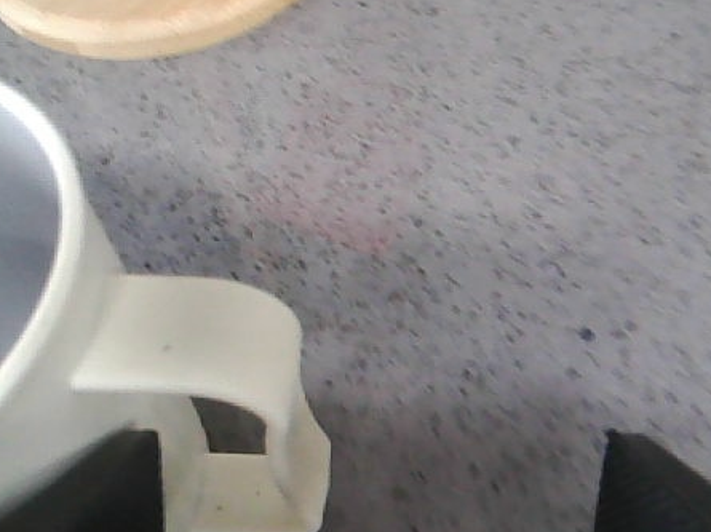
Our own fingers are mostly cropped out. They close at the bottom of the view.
1. How big is the gap between the gripper tips and the cup?
[A] 5.7 centimeters
[B] 10.6 centimeters
A
